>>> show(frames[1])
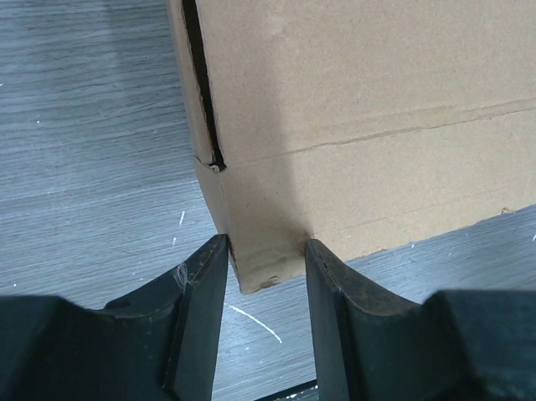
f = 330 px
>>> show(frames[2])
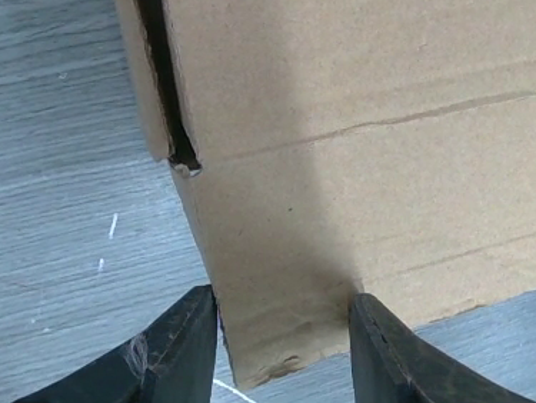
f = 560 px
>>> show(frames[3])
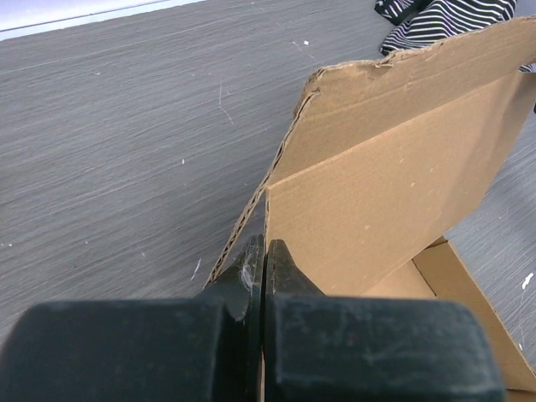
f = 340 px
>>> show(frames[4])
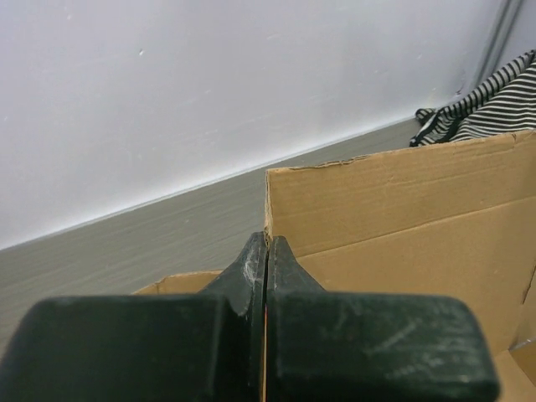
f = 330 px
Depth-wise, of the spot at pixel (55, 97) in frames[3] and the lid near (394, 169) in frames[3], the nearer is the lid near (394, 169) in frames[3].
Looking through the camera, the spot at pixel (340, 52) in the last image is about 57.2 cm away.
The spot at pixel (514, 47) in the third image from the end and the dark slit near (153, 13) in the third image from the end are 8.7 cm apart.
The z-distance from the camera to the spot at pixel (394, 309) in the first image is 6.7 cm.
